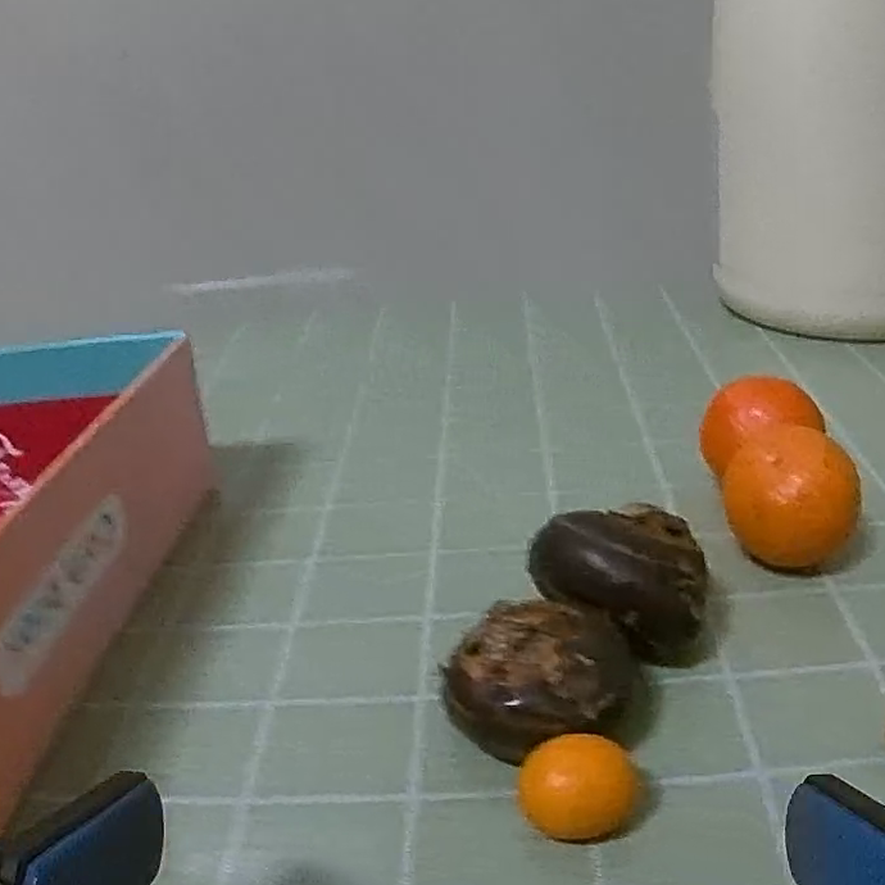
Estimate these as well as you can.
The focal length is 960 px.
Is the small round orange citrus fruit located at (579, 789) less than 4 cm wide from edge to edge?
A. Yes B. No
A

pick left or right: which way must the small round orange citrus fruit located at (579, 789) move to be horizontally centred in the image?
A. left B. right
A

